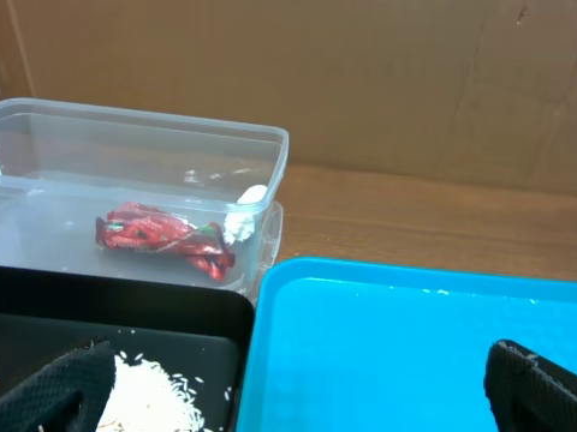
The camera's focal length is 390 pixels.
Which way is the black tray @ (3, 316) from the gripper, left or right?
left
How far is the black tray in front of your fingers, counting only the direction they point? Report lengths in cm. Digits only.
16.3
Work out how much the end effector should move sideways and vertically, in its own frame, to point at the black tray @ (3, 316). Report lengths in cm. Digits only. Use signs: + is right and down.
[-23.1, 12.8]
